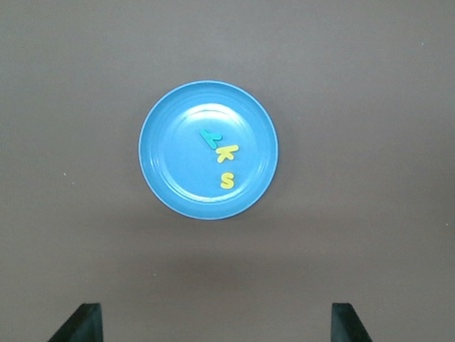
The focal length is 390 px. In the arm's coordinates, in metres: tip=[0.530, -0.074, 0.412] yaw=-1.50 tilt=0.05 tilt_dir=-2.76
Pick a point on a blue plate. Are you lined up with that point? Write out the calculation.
Blue plate: pixel (206, 139)
Spot straight below the gripper: (231, 170)
Error right in the image ≈ -0.035 m
Error up in the image ≈ 0.046 m
Image right, in the arm's axes = (cos(yaw), sin(yaw)) = (cos(-1.50), sin(-1.50)) = (0.071, -0.997)
Image up, in the arm's axes = (-sin(yaw), cos(yaw)) = (0.997, 0.071)
Move = error right × image right + error up × image up = -0.035 × (0.071, -0.997) + 0.046 × (0.997, 0.071) = (0.043, 0.038) m
New position = tip + move = (0.530, -0.074) + (0.043, 0.038) = (0.573, -0.036) m
Length of the move = √(0.043² + 0.038²) = 0.057 m
Lined up (within 0.02 m)? 0.057 ≥ 0.02, so no
